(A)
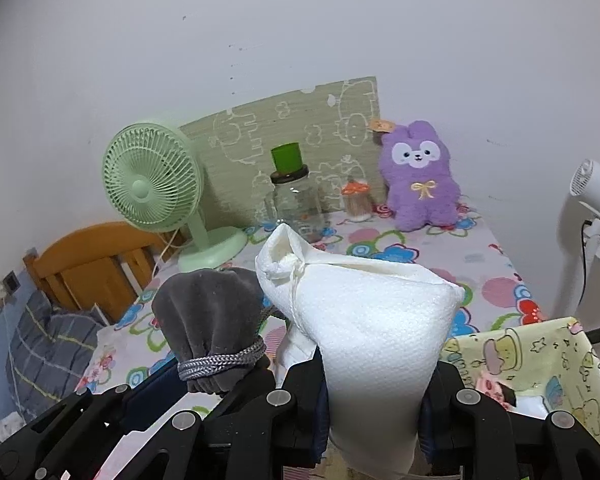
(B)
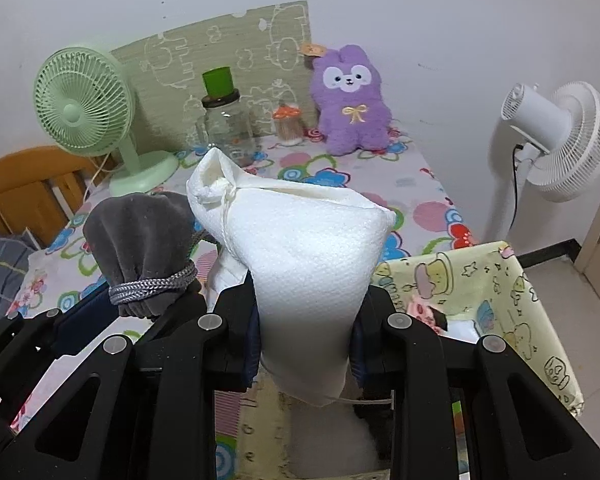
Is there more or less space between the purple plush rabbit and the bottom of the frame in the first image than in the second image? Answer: less
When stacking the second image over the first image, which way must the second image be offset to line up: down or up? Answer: down
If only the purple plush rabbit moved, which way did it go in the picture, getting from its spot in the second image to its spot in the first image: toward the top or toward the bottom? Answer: toward the bottom
